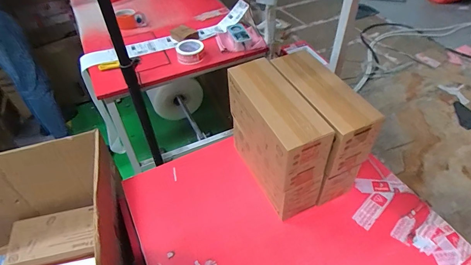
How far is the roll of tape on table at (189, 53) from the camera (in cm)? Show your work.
Opposite edges: (175, 50), (203, 50)
True span ≈ 11.1 cm
Apparent span = 203 − 175 = 28 px
Focal length ≈ 300 px
Depth = focal length × true span / apparent span = 300 × 11.1 / 28 = 118.9 cm
